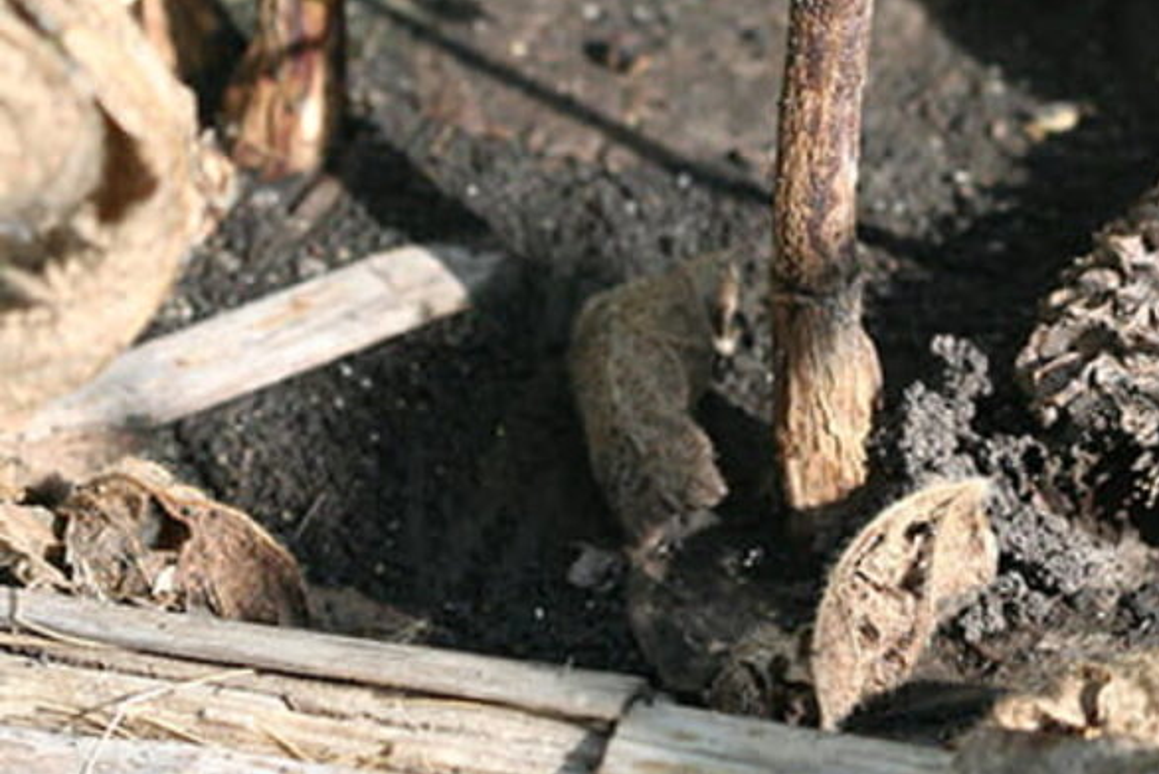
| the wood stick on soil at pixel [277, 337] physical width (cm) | 0.8 |
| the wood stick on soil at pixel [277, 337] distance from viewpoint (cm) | 39.8 |
